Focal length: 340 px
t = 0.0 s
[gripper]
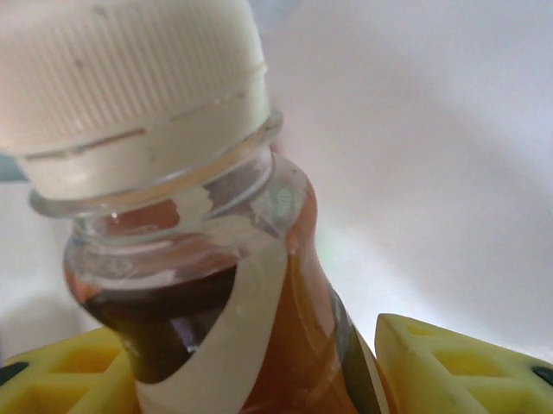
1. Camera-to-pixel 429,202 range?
approx. 25.7 cm
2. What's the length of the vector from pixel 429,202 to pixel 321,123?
approx. 11.6 cm
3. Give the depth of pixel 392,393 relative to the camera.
approx. 7.9 cm
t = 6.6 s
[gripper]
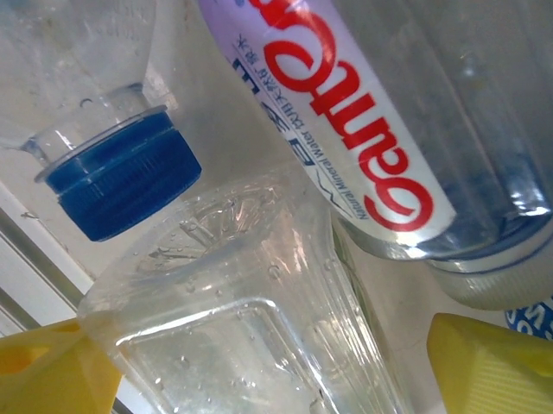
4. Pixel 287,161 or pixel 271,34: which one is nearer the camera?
pixel 271,34
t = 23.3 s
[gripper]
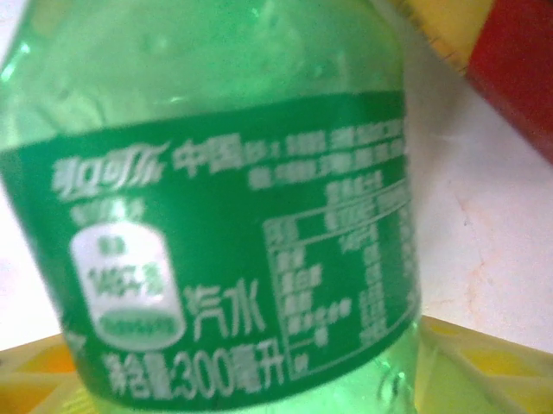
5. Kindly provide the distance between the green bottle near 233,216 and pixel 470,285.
approx. 7.8 cm
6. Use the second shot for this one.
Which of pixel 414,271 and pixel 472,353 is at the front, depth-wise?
pixel 472,353
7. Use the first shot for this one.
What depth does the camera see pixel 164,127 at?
approx. 5.3 cm
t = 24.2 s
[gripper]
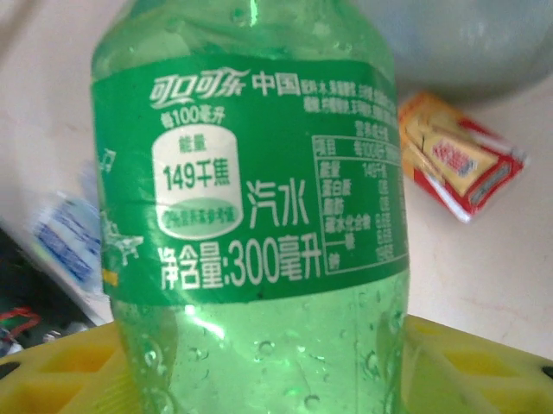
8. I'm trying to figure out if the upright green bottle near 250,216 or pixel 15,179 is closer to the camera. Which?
the upright green bottle near 250,216
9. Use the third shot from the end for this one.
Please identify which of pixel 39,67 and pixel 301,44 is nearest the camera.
pixel 301,44
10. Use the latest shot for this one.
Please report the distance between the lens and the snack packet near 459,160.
approx. 22.8 cm
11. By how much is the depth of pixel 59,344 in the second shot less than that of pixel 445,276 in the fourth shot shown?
20.0 cm
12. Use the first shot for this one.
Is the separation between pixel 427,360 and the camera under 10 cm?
yep
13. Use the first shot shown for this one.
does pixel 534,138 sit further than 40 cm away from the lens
nope
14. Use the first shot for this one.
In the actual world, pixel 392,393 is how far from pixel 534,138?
approx. 21.3 cm
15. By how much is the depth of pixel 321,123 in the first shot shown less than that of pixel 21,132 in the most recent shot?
12.1 cm
